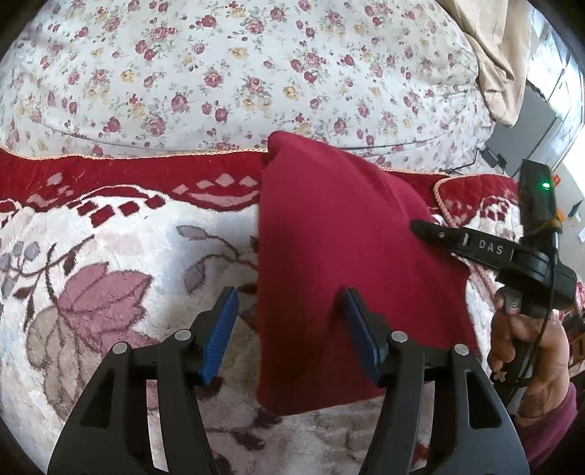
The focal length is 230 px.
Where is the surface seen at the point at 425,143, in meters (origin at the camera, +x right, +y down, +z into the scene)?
(0.314, -0.222, 0.417)

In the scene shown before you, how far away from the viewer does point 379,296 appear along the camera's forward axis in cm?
12.9

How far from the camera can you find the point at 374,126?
1.195 feet

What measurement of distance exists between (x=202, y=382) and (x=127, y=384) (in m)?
0.026

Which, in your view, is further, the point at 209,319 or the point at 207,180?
the point at 207,180

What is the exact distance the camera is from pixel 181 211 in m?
0.210

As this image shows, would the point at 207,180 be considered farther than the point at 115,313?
Yes

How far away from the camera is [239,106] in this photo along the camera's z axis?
0.284 metres

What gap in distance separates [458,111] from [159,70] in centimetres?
69.4

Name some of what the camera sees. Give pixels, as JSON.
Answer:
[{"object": "dark red folded garment", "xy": [340, 249]}, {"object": "beige cloth", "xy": [501, 66]}]

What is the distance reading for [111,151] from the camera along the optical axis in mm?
249

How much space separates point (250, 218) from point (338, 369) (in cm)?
16.7

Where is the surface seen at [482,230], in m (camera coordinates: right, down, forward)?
(0.414, -0.020, 0.353)

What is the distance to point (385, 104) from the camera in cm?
35.7

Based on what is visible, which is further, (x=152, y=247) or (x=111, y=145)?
(x=111, y=145)

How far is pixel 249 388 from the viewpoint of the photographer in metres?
0.124

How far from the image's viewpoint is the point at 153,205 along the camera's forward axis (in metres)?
0.206

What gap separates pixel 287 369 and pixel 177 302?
0.316ft
